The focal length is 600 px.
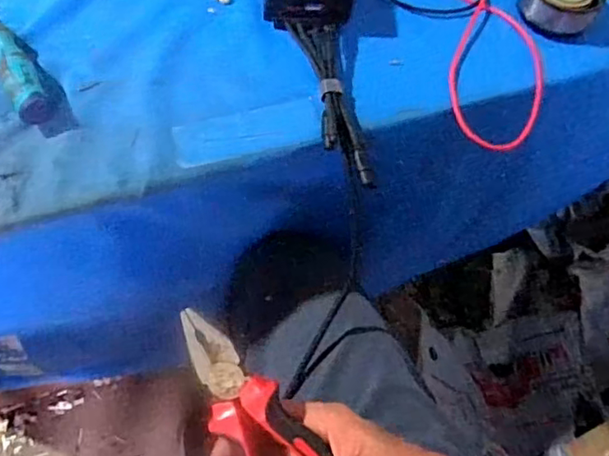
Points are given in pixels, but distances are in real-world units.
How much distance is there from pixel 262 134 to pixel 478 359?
0.718 m

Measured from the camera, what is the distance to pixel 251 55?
1.613 ft

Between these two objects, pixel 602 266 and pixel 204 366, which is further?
pixel 602 266

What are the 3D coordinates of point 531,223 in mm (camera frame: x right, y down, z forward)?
(347, -9, 935)

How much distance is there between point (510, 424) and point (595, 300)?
242mm

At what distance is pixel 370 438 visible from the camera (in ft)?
1.127

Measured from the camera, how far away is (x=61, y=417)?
93.8 centimetres

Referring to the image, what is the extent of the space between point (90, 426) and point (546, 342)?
0.739 m

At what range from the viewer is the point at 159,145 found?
17.29 inches

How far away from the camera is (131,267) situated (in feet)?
1.855

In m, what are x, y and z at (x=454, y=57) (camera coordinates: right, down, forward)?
(0.128, -0.146, 0.512)

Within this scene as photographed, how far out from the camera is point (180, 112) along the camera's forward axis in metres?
0.458

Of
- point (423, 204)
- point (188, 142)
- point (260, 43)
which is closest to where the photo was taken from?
point (188, 142)

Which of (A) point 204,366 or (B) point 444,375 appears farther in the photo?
(B) point 444,375

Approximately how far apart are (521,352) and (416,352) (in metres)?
0.196

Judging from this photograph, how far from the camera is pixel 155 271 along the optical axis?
0.599 m

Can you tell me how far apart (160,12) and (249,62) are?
9.6 cm

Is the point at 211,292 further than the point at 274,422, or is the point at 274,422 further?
the point at 211,292

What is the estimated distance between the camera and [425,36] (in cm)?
52.7

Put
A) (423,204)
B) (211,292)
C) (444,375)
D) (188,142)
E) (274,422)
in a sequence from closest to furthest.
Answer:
(274,422), (188,142), (211,292), (423,204), (444,375)

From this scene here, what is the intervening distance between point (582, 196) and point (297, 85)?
0.578 m

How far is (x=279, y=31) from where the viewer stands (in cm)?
50.7

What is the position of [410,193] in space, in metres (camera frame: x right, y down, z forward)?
(0.143, -0.047, 0.814)
